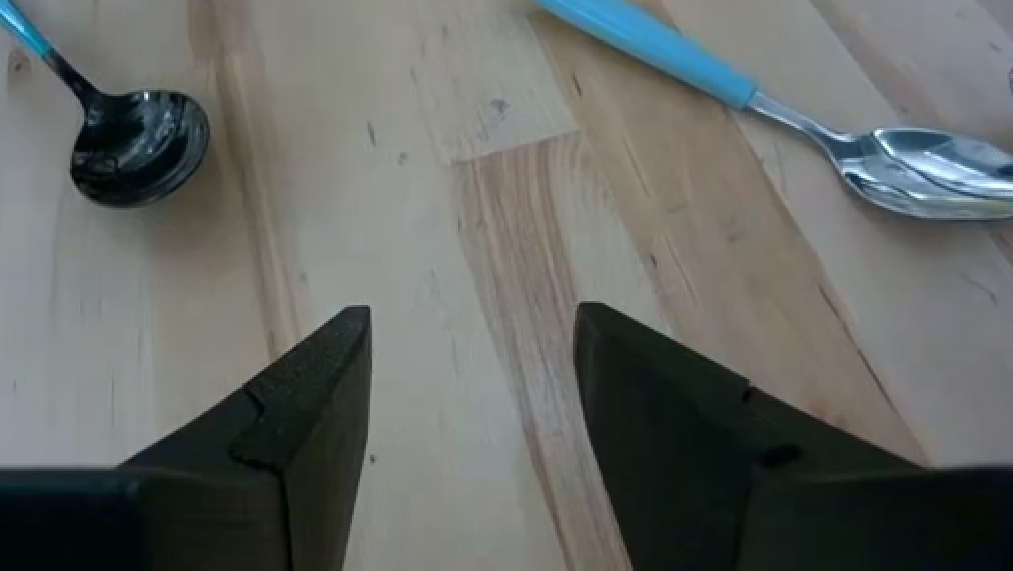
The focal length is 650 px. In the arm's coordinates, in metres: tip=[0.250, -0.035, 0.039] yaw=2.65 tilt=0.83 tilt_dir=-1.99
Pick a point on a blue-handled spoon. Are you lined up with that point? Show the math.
Blue-handled spoon: pixel (145, 129)
Where the gripper would land if it went straight down: (478, 399)
Gap right in the picture: about -0.091 m
Gap up in the picture: about 0.074 m
Picture right, in the arm's axes = (cos(yaw), sin(yaw)) = (cos(2.65), sin(2.65)) = (-0.882, 0.472)
Picture up, in the arm's axes = (-sin(yaw), cos(yaw)) = (-0.472, -0.882)
Move = gap right * picture right + gap up * picture up = -0.091 * (-0.882, 0.472) + 0.074 * (-0.472, -0.882) = (0.045, -0.108) m
Goal = tip + move = (0.250, -0.035) + (0.045, -0.108) = (0.295, -0.143) m
Length of the move = sqrt(0.045^2 + (-0.108)^2) = 0.117 m
Lined up (within 0.02 m)? 0.117 >= 0.02, so no
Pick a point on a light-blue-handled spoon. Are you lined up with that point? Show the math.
Light-blue-handled spoon: pixel (927, 173)
Where the gripper would land if it went straight down: (478, 399)
Gap right in the picture: about 0.115 m
Gap up in the picture: about 0.050 m
Picture right, in the arm's axes = (cos(yaw), sin(yaw)) = (cos(2.65), sin(2.65)) = (-0.882, 0.472)
Picture up, in the arm's axes = (-sin(yaw), cos(yaw)) = (-0.472, -0.882)
Move = gap right * picture right + gap up * picture up = 0.115 * (-0.882, 0.472) + 0.050 * (-0.472, -0.882) = (-0.125, 0.010) m
Goal = tip + move = (0.250, -0.035) + (-0.125, 0.010) = (0.125, -0.025) m
Length of the move = sqrt((-0.125)^2 + 0.010^2) = 0.125 m
Lined up (within 0.02 m)? 0.125 >= 0.02, so no
